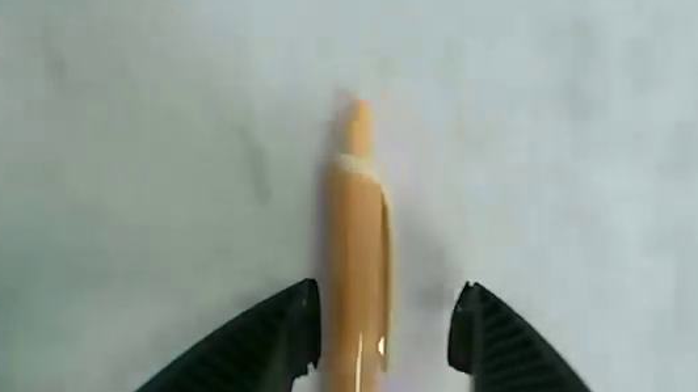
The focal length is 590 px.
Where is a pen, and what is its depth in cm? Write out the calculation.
Location: (354, 270)
Endpoints: (323, 309), (391, 310)
Apparent size = √((391 − 323)² + (310 − 309)²) = 68 px
Real size ≈ 1.6 cm
Depth = focal length × real size ÷ apparent size = 590 × 1.6 ÷ 68 = 13.9 cm
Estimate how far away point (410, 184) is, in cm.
13.5
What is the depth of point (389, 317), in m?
0.139
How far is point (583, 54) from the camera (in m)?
0.130
